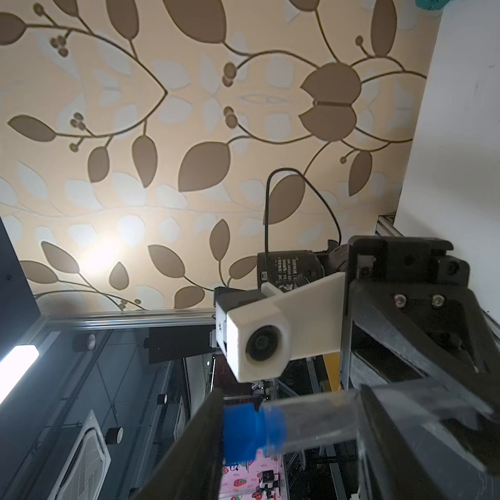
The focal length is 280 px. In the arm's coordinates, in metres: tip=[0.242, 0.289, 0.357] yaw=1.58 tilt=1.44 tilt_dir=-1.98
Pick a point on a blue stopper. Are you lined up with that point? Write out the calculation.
Blue stopper: pixel (249, 432)
Going straight down, the gripper lands at: (305, 403)
Offset right in the picture ≈ 0.002 m
Offset up in the picture ≈ -0.006 m
Picture right, in the arm's axes = (cos(yaw), sin(yaw)) = (cos(1.58), sin(1.58)) = (-0.009, 1.000)
Picture up, in the arm's axes = (-sin(yaw), cos(yaw)) = (-1.000, -0.009)
Move = offset right × picture right + offset up × picture up = 0.002 × (-0.009, 1.000) + (-0.006) × (-1.000, -0.009) = (0.006, 0.002) m
New position = tip + move = (0.242, 0.289) + (0.006, 0.002) = (0.248, 0.291) m
Distance to move = √(0.006² + 0.002²) = 0.006 m
Lined up (within 0.02 m)? 0.006 < 0.02, so yes
